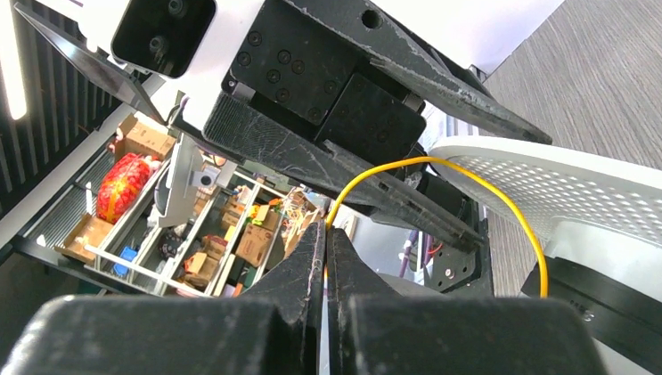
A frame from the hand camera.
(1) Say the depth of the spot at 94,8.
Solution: 149 mm
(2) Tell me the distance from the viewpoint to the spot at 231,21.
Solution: 171 mm
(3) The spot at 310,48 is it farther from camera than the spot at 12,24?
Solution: no
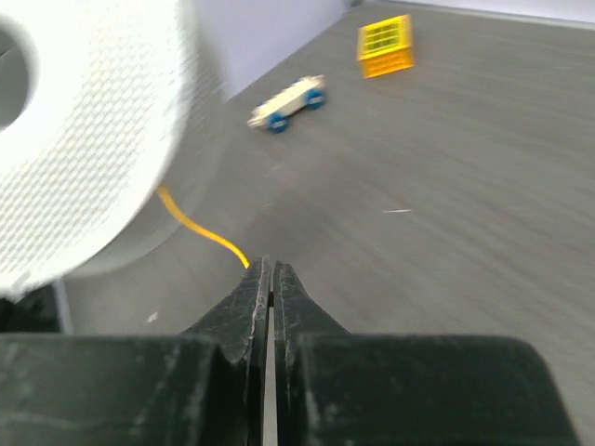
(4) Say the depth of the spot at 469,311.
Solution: 324 mm
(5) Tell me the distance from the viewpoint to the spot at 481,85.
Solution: 494 mm
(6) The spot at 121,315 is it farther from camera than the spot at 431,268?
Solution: yes
